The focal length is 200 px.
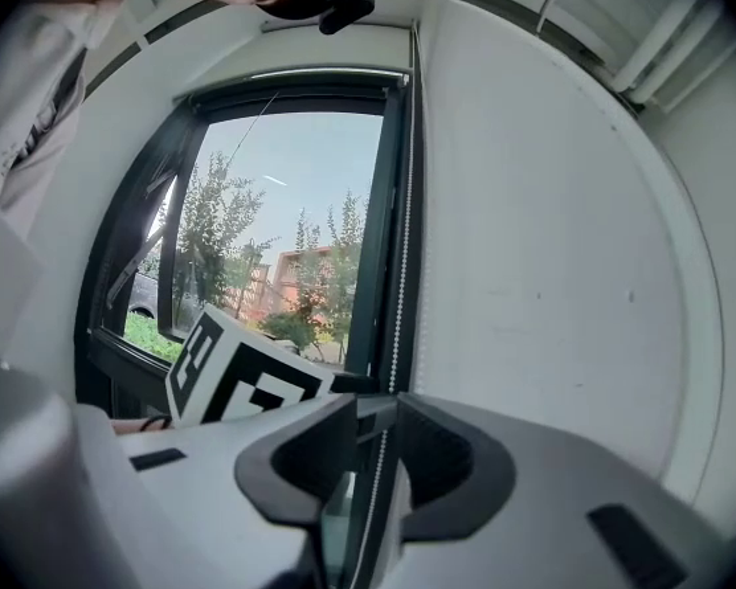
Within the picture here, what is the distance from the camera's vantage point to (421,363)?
0.665ft

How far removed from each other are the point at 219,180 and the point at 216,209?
4.00 inches

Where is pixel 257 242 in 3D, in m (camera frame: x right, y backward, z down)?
(-0.297, -0.490, -0.138)

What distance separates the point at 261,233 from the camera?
1.607 ft

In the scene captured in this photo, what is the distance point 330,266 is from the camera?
0.487 metres

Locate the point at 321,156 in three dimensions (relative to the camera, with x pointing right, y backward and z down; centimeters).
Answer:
(-13.5, -48.9, -38.7)

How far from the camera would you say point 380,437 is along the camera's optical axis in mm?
201

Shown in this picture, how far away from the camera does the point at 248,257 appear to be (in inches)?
19.30

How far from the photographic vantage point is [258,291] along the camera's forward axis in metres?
0.490

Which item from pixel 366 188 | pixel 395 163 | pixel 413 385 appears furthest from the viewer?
pixel 366 188

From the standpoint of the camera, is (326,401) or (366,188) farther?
(366,188)

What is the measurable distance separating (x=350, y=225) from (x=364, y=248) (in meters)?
0.230

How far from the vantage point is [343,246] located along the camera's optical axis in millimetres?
487

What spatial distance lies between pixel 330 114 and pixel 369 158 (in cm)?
22.4

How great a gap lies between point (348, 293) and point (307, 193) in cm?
28.9

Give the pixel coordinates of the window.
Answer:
(281, 212)

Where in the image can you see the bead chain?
(408,204)

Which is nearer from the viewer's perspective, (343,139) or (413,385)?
(413,385)

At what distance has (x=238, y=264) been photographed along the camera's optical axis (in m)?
0.490
